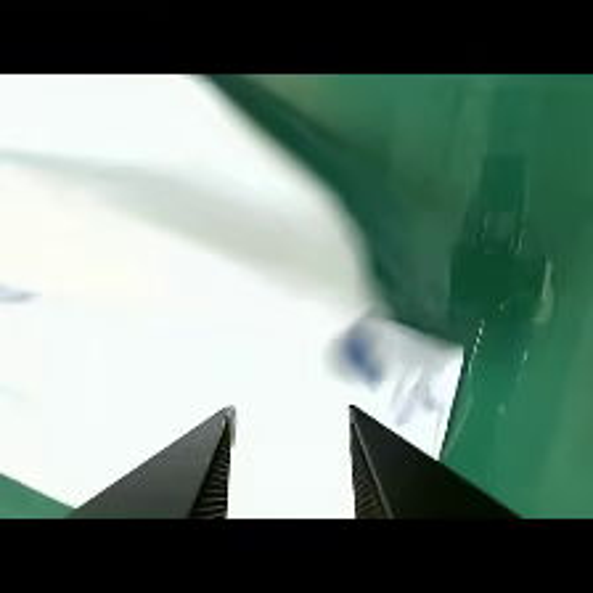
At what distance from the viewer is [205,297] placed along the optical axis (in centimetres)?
36.9

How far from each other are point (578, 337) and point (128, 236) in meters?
0.258

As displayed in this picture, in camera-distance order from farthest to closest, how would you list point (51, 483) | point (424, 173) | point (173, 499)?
point (51, 483) > point (424, 173) > point (173, 499)

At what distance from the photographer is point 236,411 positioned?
1.239ft

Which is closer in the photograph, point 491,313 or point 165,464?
point 165,464

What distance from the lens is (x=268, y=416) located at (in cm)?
37.1

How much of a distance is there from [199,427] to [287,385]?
0.706 ft

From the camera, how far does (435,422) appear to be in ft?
1.108

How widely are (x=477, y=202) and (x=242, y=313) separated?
144mm

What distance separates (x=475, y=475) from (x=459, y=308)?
3.79 inches

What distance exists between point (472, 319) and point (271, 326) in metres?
0.112

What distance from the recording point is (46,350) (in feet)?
1.355

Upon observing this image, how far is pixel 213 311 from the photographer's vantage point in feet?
1.210

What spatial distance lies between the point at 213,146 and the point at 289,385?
144 mm

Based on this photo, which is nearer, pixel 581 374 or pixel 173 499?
pixel 173 499

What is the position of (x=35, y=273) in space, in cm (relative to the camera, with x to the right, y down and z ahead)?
(-14.7, -3.7, 40.2)

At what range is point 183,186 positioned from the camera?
13.95 inches

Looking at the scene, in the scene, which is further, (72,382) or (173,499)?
(72,382)

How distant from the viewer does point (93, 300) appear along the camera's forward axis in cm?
39.3

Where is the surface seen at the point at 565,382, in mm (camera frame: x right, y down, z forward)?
(156, 27, 309)

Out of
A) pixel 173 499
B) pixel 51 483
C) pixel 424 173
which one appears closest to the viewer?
pixel 173 499

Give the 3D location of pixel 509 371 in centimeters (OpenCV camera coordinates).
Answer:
(13.2, 2.2, 31.7)

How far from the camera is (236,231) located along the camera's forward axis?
0.354m
